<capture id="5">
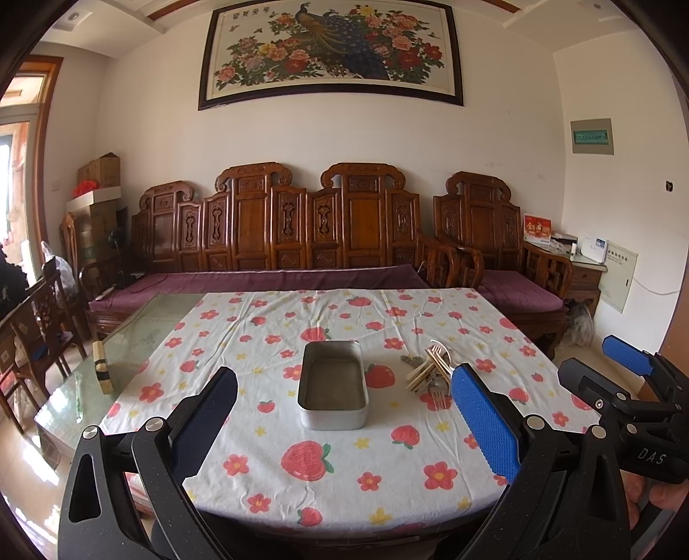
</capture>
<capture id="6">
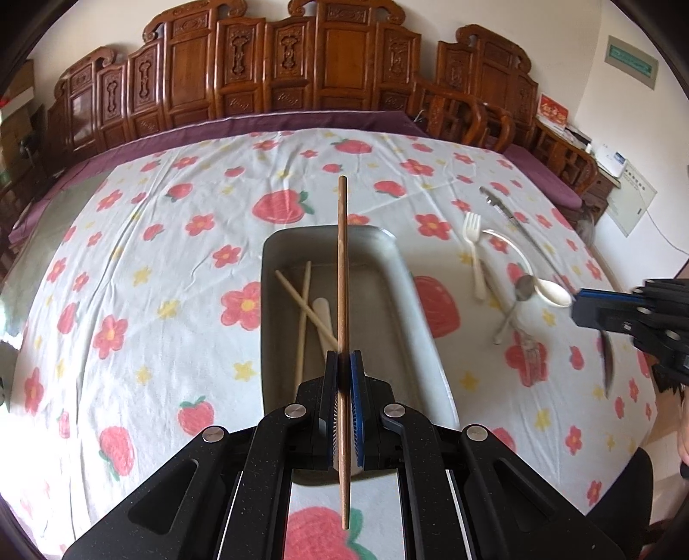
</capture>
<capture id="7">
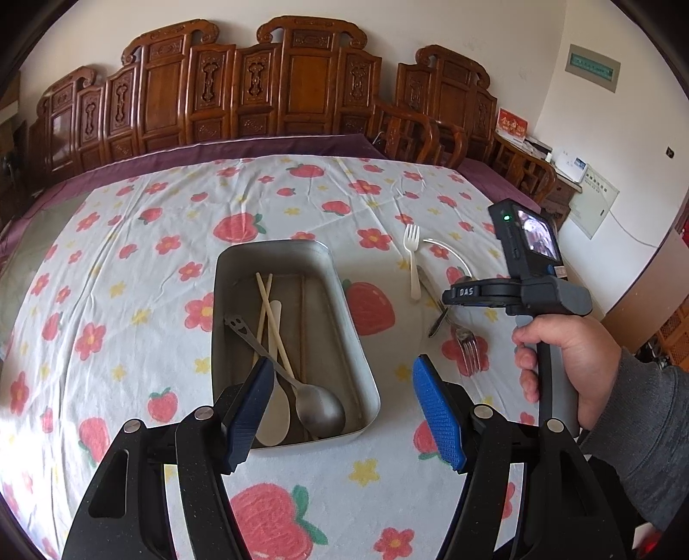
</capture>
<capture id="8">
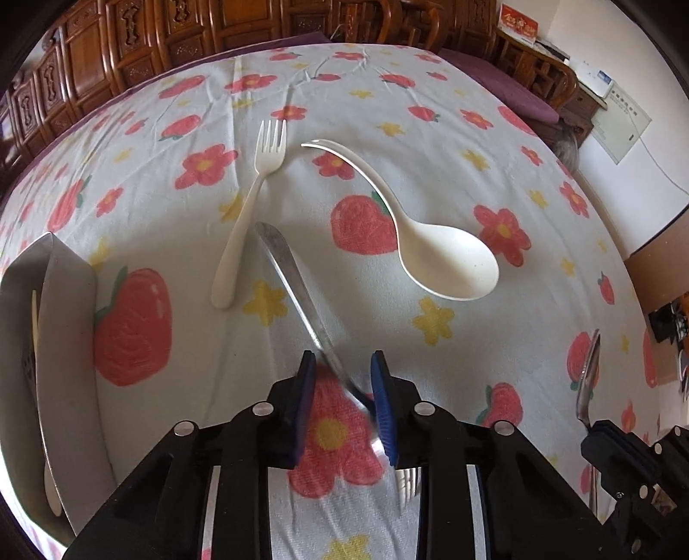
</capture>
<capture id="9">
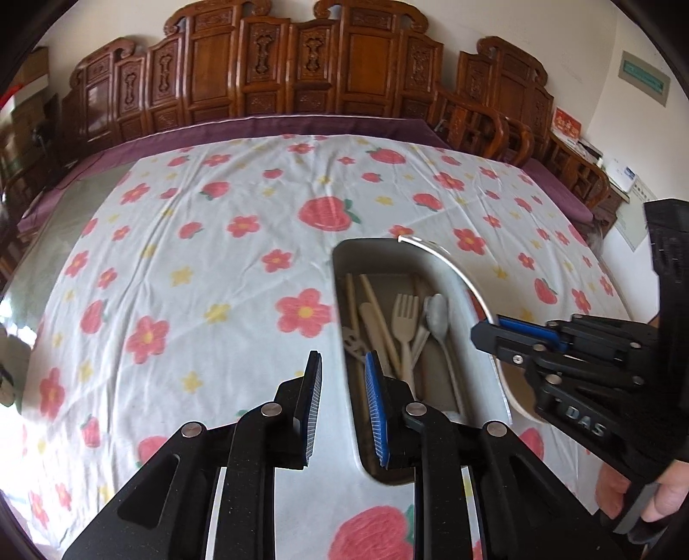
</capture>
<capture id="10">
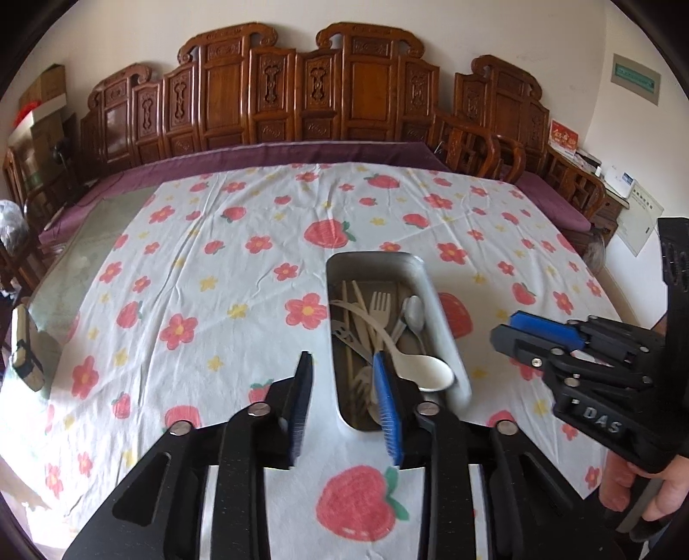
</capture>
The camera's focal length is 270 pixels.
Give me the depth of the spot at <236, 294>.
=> 34 cm.
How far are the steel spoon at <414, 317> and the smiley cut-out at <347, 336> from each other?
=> Somewhere around 8 cm.
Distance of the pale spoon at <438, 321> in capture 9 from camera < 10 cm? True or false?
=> false
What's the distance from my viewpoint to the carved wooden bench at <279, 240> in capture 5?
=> The camera is 157 cm from the carved wooden bench at <279, 240> in capture 5.
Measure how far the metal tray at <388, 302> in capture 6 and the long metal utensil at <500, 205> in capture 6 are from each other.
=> 34 cm
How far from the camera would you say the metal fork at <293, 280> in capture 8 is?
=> Looks like 15 cm.
